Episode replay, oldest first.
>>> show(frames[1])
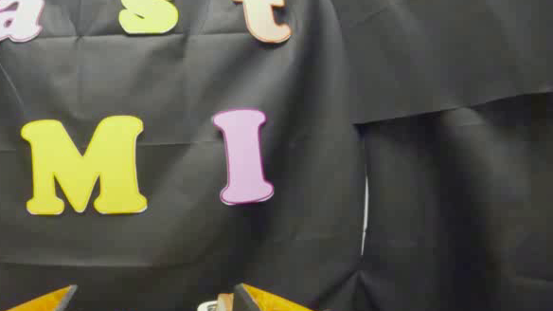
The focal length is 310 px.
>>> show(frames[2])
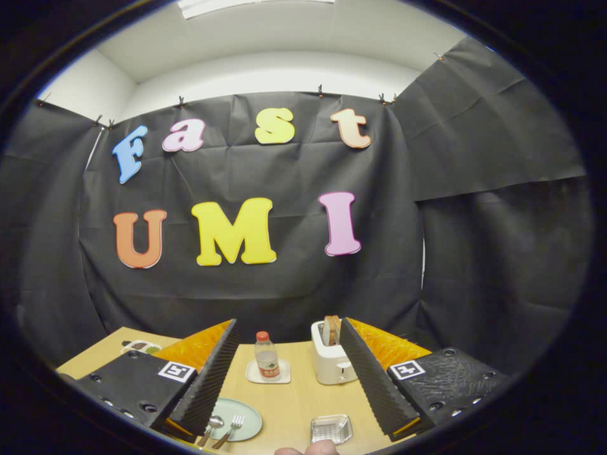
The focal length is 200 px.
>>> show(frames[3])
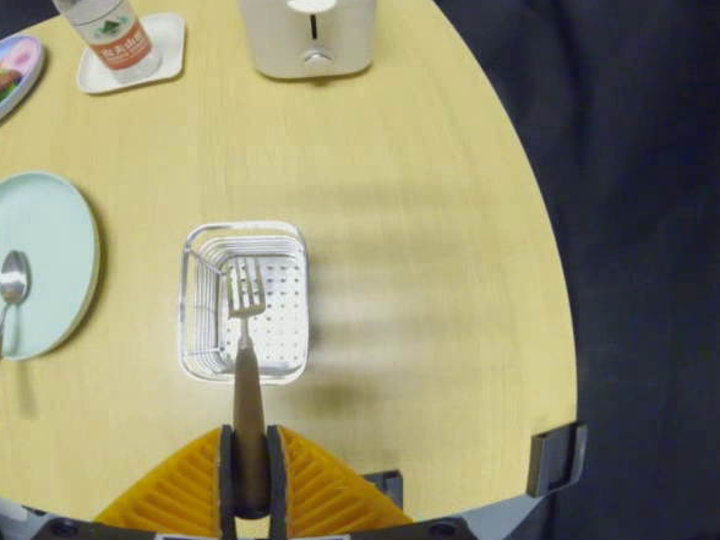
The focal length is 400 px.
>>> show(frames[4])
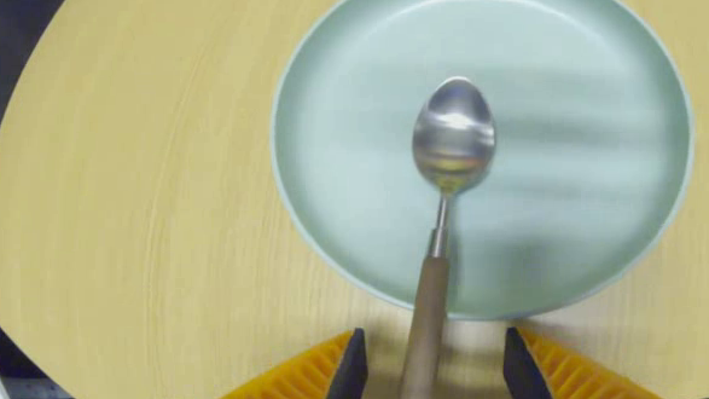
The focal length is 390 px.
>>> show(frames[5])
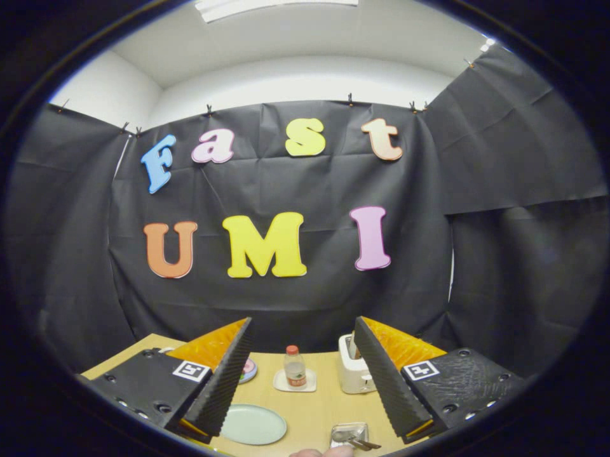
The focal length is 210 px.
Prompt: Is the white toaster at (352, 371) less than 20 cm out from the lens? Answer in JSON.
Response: {"result": false}

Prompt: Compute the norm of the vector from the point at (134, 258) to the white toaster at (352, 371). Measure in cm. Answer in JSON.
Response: {"result_cm": 114.7}

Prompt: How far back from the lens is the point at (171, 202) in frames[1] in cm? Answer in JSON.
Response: {"result_cm": 78.0}

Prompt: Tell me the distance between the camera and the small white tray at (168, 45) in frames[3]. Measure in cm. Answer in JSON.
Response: {"result_cm": 35.3}

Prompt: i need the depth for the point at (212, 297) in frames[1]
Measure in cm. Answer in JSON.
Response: {"result_cm": 80.0}

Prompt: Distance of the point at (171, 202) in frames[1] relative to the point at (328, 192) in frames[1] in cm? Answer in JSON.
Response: {"result_cm": 48.1}

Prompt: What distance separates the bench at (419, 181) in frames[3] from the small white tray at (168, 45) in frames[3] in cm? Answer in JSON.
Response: {"result_cm": 34.2}

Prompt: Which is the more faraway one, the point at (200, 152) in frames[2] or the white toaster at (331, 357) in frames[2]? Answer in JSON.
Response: {"result": "point at (200, 152) in frames[2]"}

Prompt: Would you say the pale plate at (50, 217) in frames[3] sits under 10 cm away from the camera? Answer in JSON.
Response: {"result": false}

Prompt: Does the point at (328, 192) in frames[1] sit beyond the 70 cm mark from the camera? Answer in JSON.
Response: {"result": true}

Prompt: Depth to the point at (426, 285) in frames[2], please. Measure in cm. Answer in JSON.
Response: {"result_cm": 81.6}

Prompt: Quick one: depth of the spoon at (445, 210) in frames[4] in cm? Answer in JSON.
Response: {"result_cm": 16.4}

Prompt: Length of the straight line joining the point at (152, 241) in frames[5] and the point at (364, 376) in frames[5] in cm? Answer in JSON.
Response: {"result_cm": 108.6}

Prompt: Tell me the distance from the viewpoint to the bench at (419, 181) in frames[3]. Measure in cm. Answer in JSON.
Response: {"result_cm": 35.8}

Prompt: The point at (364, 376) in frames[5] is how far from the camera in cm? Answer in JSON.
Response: {"result_cm": 36.6}

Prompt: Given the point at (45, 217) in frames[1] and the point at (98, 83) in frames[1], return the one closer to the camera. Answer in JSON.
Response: {"result": "point at (45, 217) in frames[1]"}

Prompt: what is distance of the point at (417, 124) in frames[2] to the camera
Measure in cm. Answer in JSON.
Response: {"result_cm": 80.1}

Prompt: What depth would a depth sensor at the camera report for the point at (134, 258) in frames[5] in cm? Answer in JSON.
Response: {"result_cm": 79.9}

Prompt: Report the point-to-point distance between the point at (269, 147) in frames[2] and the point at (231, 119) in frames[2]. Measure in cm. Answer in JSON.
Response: {"result_cm": 29.9}

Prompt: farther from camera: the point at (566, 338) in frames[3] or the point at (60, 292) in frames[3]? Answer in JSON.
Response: {"result": "point at (566, 338) in frames[3]"}

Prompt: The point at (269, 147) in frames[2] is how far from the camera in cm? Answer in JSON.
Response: {"result_cm": 86.4}

